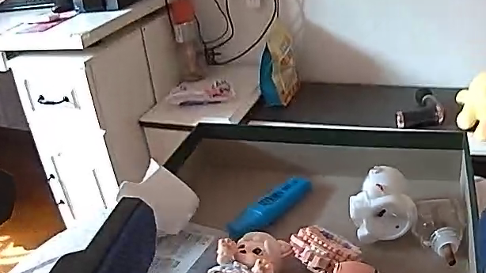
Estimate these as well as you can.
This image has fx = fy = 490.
> Any idea how wide the white toy @ (x=382, y=210) is (inches)? No need to be exact. Leave out the unit.
2
> How far off is the white toy @ (x=382, y=210) from whoever took this picture (inches)? No need to be exact. Leave out the unit.
15
